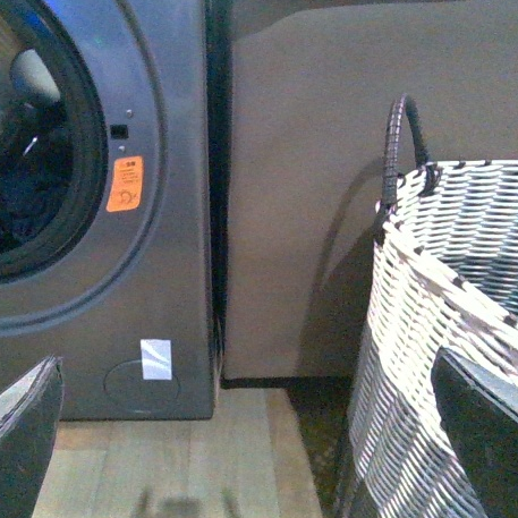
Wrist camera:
you're the gripper. is the orange sticker less than 60 centimetres from your fingertips?
yes
Would the woven basket at <467, 255> remain out ahead of the end effector after it moves 21 centimetres forward?
yes
Lateral offset, tool tip to the woven basket at <467, 255>? A rough figure will do. Say it as you would aloud.
twenty-five centimetres right
